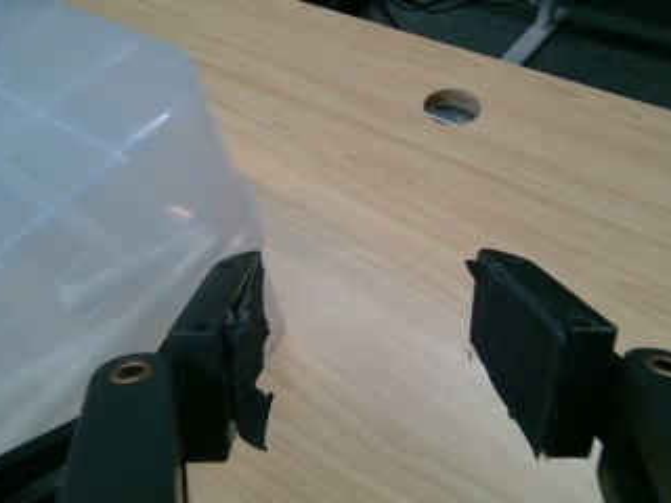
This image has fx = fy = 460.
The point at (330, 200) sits 0.352 metres from the camera.
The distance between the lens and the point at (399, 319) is 0.292 metres.
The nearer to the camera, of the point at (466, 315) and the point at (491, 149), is the point at (466, 315).
